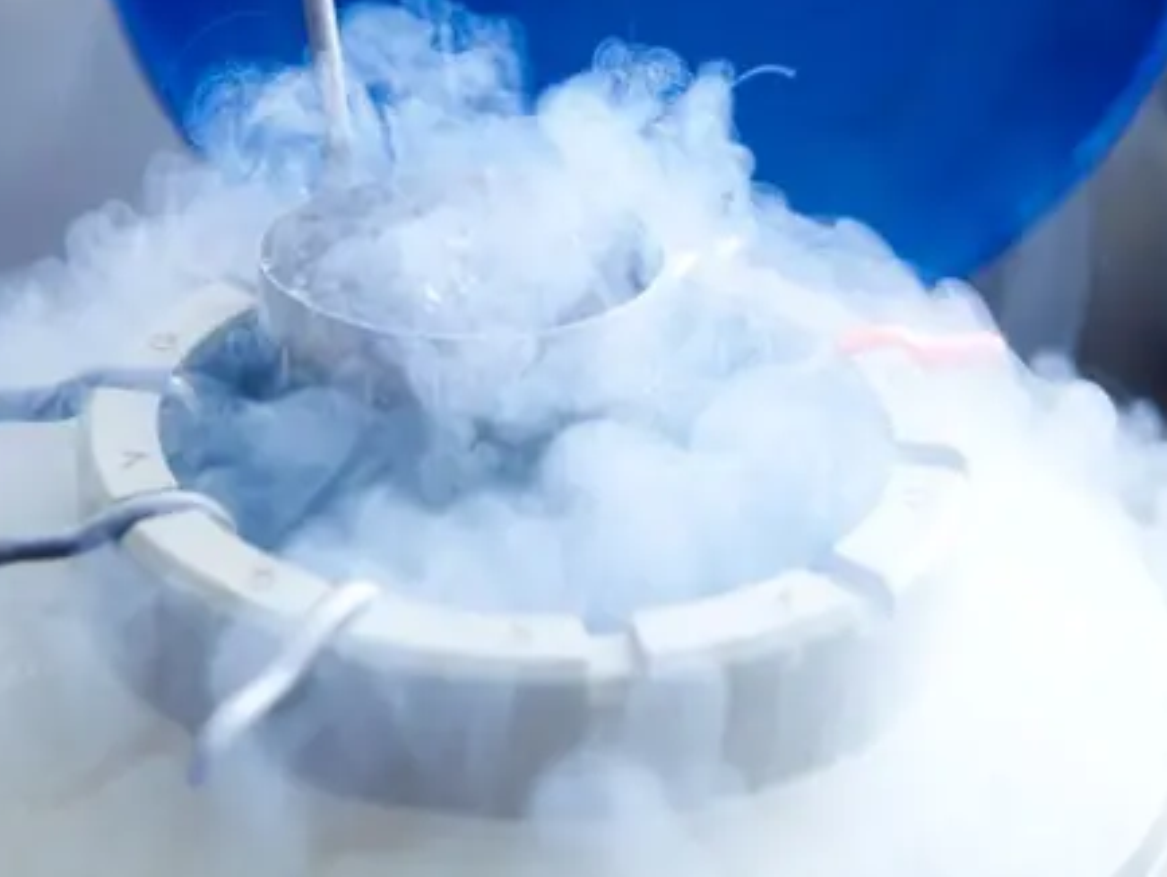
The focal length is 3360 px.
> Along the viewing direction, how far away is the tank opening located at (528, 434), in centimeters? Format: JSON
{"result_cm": 100.7}
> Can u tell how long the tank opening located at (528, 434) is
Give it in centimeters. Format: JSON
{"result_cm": 21.5}
